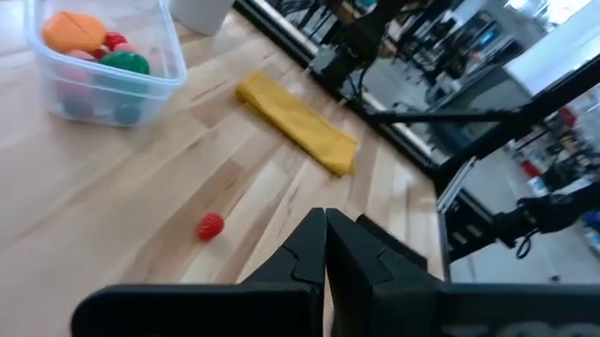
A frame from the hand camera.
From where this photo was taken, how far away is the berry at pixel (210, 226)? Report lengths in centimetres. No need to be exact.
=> 30
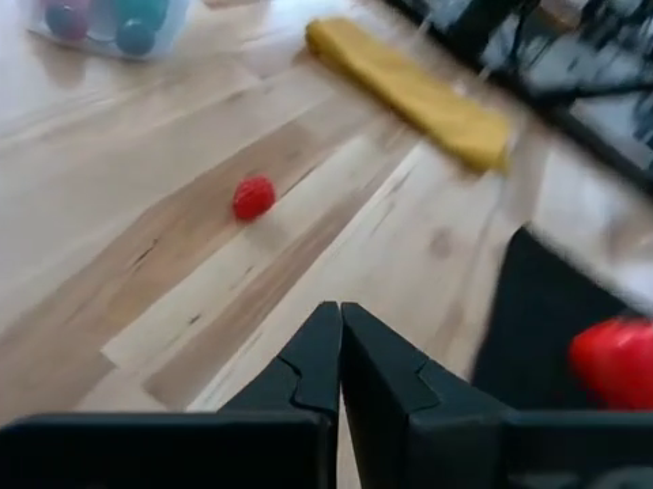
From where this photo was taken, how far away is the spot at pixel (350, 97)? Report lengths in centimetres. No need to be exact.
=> 42
